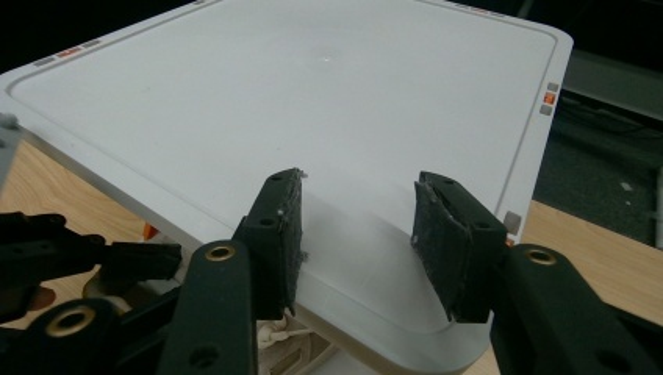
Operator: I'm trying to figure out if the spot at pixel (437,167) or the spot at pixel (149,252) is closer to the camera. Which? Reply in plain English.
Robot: Checking the spot at pixel (437,167) against the spot at pixel (149,252), the one with less depth is the spot at pixel (437,167).
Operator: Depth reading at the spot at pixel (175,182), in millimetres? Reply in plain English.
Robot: In camera coordinates, the spot at pixel (175,182) has a depth of 127 millimeters.
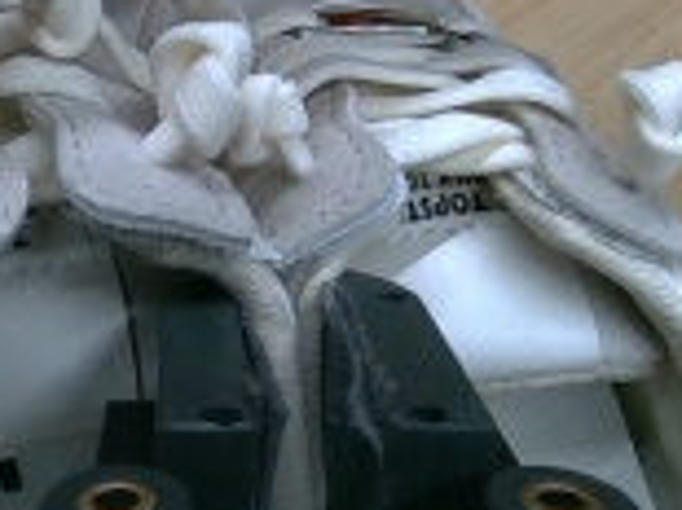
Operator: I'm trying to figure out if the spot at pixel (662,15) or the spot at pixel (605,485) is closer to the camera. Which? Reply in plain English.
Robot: Checking the spot at pixel (662,15) against the spot at pixel (605,485), the one with less depth is the spot at pixel (605,485).
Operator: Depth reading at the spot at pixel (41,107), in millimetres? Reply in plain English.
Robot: In camera coordinates, the spot at pixel (41,107) has a depth of 96 millimeters.
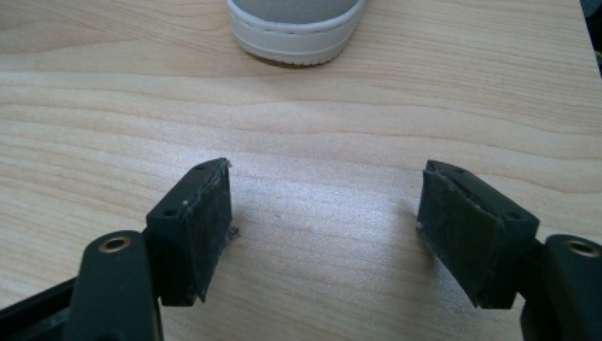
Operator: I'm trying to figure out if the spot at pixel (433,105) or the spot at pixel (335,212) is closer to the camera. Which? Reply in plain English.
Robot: Checking the spot at pixel (433,105) against the spot at pixel (335,212), the one with less depth is the spot at pixel (335,212).
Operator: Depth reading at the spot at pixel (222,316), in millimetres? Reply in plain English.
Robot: In camera coordinates, the spot at pixel (222,316) has a depth of 92 millimeters.
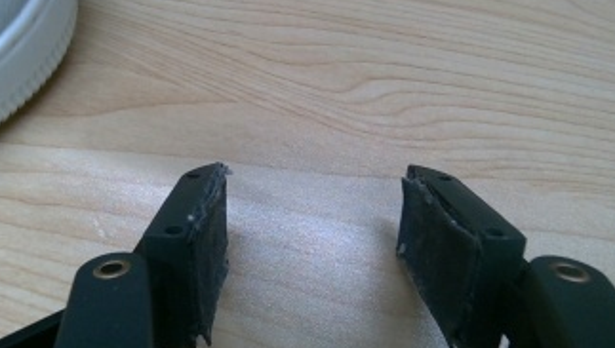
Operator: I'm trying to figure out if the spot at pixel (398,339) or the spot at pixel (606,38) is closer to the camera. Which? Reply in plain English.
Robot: Checking the spot at pixel (398,339) against the spot at pixel (606,38), the one with less depth is the spot at pixel (398,339).
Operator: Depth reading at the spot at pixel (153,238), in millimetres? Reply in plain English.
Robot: In camera coordinates, the spot at pixel (153,238) has a depth of 66 millimeters.
